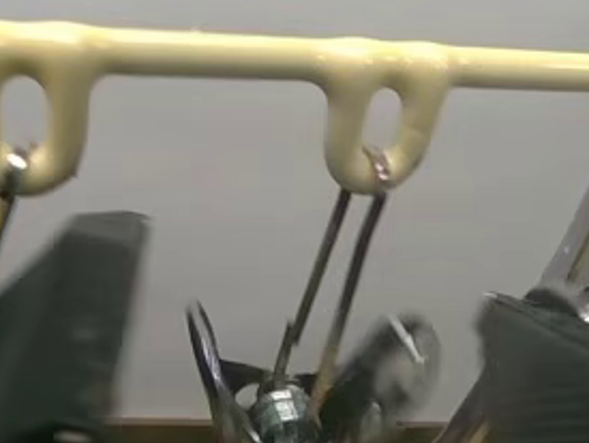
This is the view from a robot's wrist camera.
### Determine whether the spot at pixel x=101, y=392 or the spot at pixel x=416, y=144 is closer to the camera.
the spot at pixel x=101, y=392

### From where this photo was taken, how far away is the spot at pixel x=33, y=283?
9.6 centimetres

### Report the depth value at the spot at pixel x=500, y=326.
10.7 centimetres

